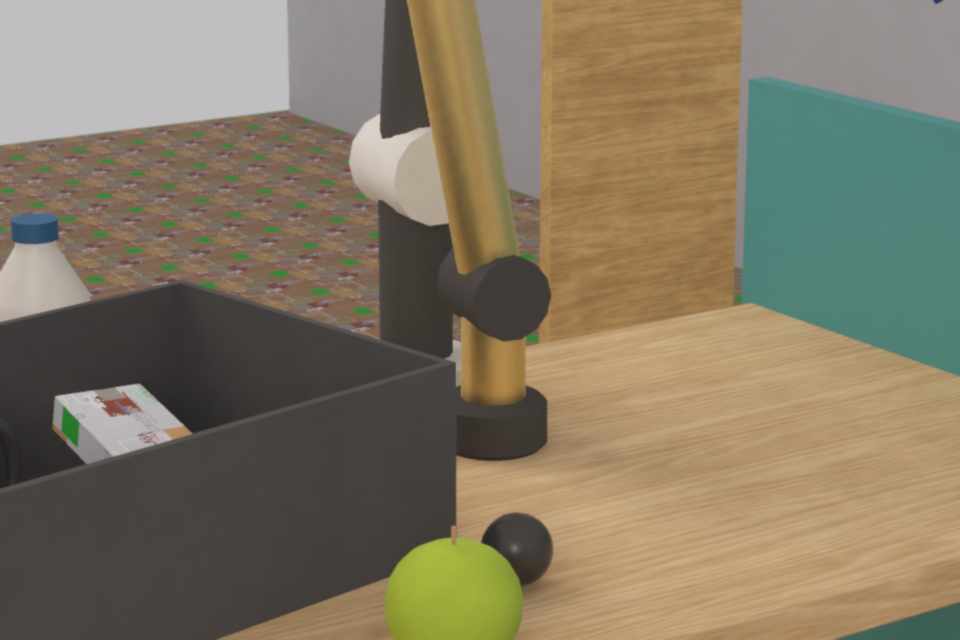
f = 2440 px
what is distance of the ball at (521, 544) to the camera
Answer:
4.6 ft
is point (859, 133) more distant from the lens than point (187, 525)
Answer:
Yes
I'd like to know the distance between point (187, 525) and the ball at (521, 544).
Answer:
0.7 ft
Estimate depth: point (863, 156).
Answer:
6.1 ft
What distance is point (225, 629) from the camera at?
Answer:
4.4 ft
